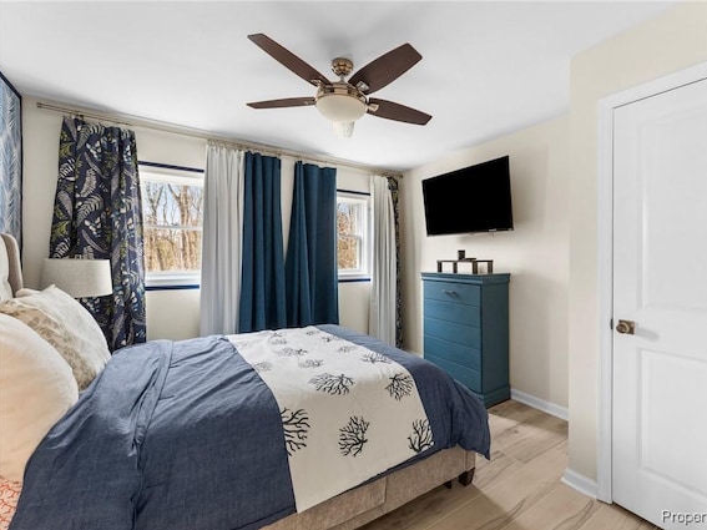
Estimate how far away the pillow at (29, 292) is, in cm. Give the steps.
Edge pixels: (14, 296), (40, 291)
Physical span ≈ 13.0 cm
Span in the image = √((40 − 14)² + (296 − 291)²) = 26 px
Focal length ≈ 340 px
Distance from the camera = focal length × physical span ÷ span in the image = 340 × 13.0 ÷ 26 = 170.0 cm
